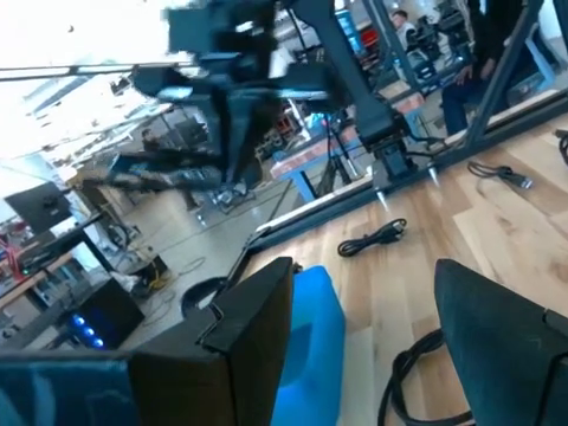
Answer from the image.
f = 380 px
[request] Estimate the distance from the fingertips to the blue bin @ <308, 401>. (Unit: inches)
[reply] 9.4
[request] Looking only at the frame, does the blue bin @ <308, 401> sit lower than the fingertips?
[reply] yes
